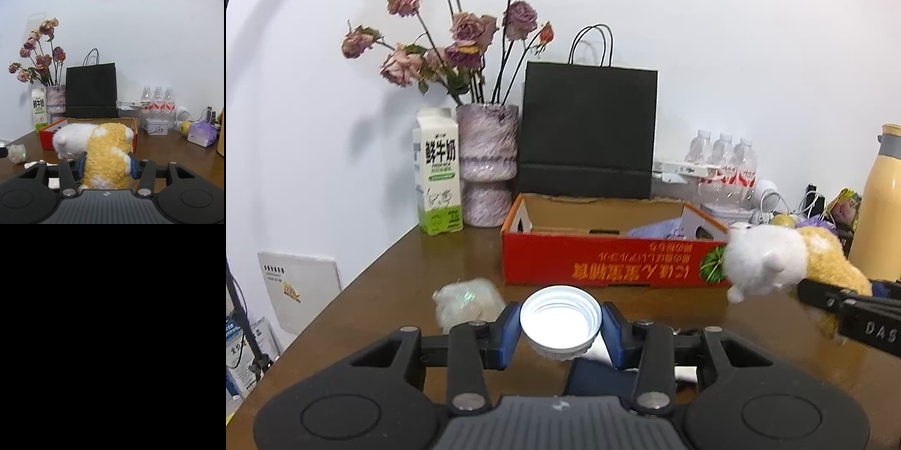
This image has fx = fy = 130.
| farther from camera (the yellow-and-white plush toy at column 100, row 146 vs point column 181, row 77) | point column 181, row 77 |
| farther from camera (point column 107, row 216 vs point column 171, row 28) | point column 171, row 28 |
| farther from camera (point column 59, row 87 vs point column 196, row 179) | point column 59, row 87 |
| dist the yellow-and-white plush toy at column 100, row 146 to point column 59, row 87 | 551 mm |
| point column 42, row 122 distance from viewpoint | 592 mm |
| point column 169, row 89 depth value | 613 mm |
